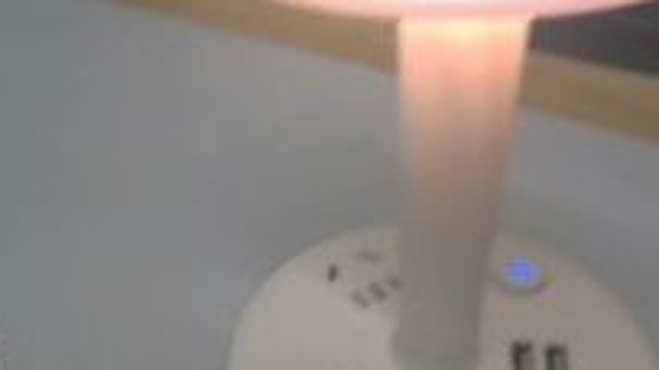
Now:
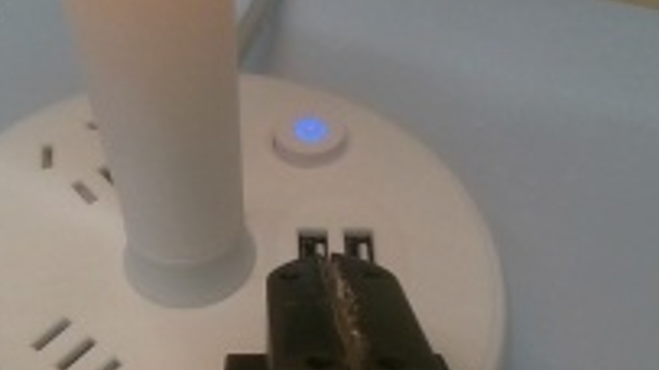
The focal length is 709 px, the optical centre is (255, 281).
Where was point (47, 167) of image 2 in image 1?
[332, 280]
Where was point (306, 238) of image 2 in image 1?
[518, 345]
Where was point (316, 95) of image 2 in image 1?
[524, 245]
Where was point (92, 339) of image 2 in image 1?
out of view
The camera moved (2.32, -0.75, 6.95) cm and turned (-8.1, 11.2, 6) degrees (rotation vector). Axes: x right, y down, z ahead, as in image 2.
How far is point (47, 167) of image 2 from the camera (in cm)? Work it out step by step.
In image 1: (332, 280)
Lens distortion: small
Corrected for the turn = (332, 280) rotated by (8.1, -11.2, -6) degrees = (187, 178)
Shift in x = 187 − 47 = 140 px
Pixels from centre = 187 − 255 = -68 px
Depth = (focal length × move right − pixels from centre × move ahead) ÷ shift = (709 × 2.32 − (-68) × 6.95) ÷ 140 = (1644.88 − (-472.6)) ÷ 140 = 2117.48 ÷ 140 = 15.1 cm
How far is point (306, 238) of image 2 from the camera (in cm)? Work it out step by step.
In image 1: (518, 345)
Lens distortion: small
Corrected for the turn = (518, 345) rotated by (8.1, -11.2, -6) degrees = (369, 224)
Shift in x = 369 − 306 = 63 px
Pixels from centre = 369 − 255 = 114 px
Depth = (focal length × move right − pixels from centre × move ahead) ÷ shift = (709 × 2.32 − 114 × 6.95) ÷ 63 = (1644.88 − 792.3) ÷ 63 = 852.58 ÷ 63 = 13.5 cm
